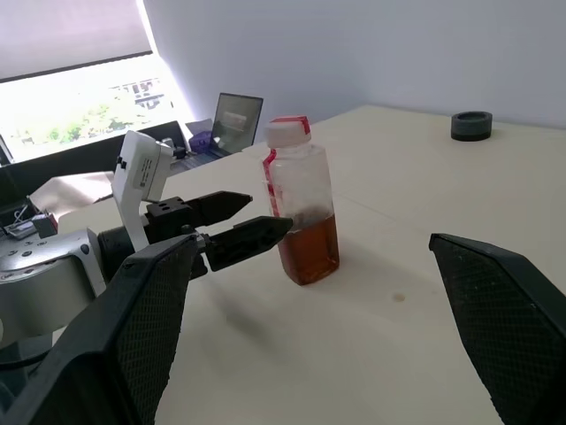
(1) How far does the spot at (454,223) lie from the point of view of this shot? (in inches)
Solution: 15.7
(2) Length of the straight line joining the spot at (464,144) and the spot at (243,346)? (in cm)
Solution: 51.4
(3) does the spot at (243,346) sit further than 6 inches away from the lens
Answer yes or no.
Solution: Yes.
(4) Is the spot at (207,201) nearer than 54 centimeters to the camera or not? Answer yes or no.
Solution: Yes.
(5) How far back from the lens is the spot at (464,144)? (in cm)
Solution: 59.3
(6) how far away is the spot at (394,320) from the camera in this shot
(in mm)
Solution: 294
